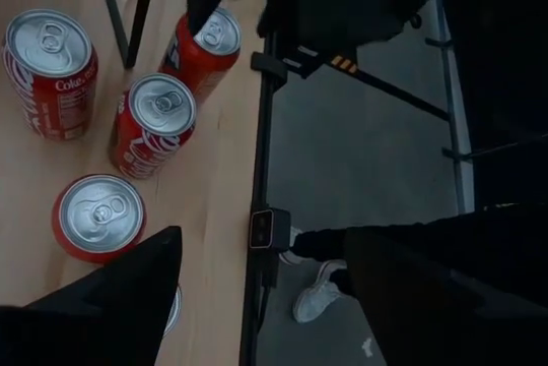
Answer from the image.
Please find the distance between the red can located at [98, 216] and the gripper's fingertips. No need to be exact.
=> 0.15m.
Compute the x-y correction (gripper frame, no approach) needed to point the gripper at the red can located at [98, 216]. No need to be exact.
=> 0.10m left, 0.04m down.
